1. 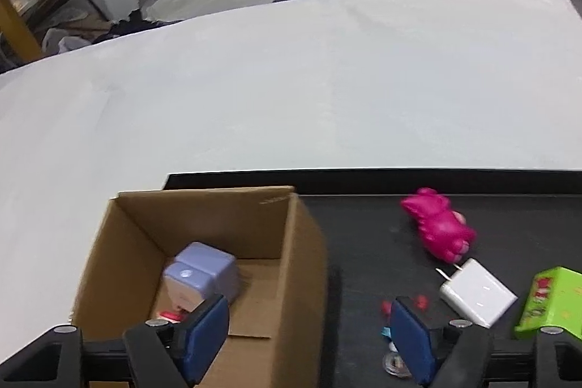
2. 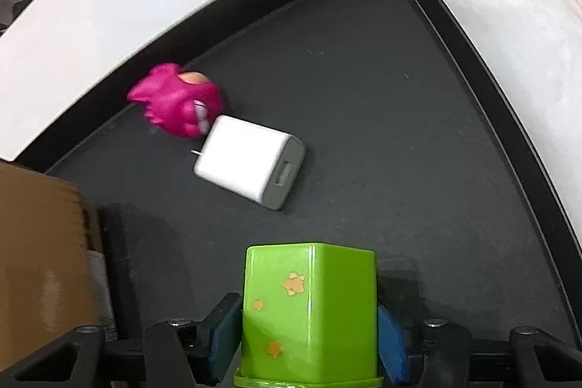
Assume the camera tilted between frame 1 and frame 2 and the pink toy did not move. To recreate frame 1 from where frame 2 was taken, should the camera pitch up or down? up
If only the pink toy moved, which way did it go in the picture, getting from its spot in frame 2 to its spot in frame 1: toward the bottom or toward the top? toward the bottom
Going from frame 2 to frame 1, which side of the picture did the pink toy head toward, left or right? right
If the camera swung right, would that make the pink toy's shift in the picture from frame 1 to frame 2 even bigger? yes
